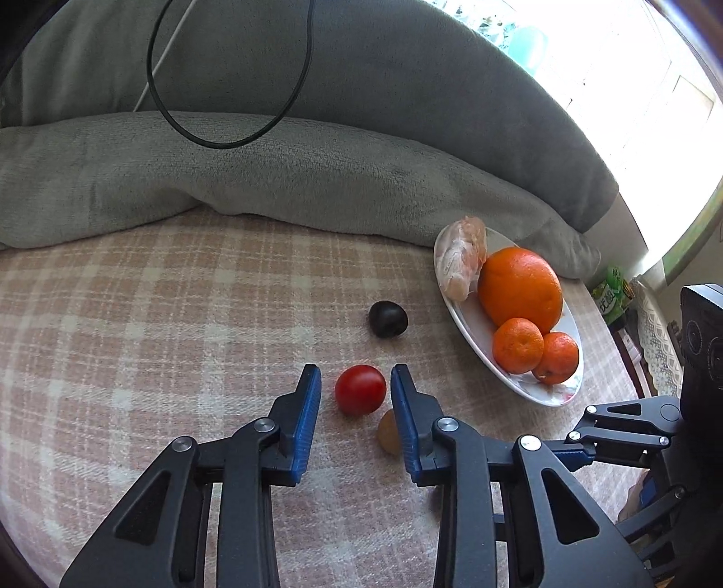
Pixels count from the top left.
Input: closer to camera: the checked cloth seen at (x=158, y=317) or the surface at (x=432, y=159)?
Output: That's the checked cloth seen at (x=158, y=317).
Input: If I'm looking through this camera, how far away is the red cherry tomato seen at (x=360, y=390)?
Output: Estimated at 12.5 cm.
Input: Please report the distance between the lens and the surface at (x=143, y=253).
Output: 14.0 cm, roughly.
Input: The surface at (x=189, y=280) — depth?
Output: About 14.4 cm.
Input: The surface at (x=145, y=143) from the surface at (x=253, y=344), distance?
Output: Straight line: 15.0 cm.
Input: Which one's nearer, the surface at (x=253, y=344) or the surface at (x=475, y=197)?
Output: It's the surface at (x=253, y=344).
